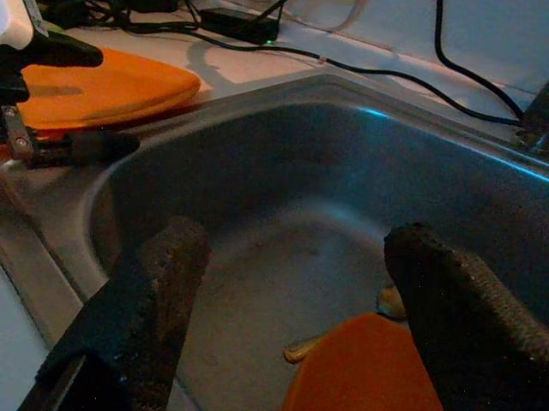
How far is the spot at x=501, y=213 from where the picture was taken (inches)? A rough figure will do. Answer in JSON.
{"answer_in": 14}

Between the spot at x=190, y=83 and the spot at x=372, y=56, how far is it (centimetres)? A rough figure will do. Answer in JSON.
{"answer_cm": 28}

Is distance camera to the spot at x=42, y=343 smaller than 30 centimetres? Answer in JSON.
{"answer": true}

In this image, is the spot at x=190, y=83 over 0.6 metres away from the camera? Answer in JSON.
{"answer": false}

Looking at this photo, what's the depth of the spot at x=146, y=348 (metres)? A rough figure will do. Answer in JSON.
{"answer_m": 0.06}

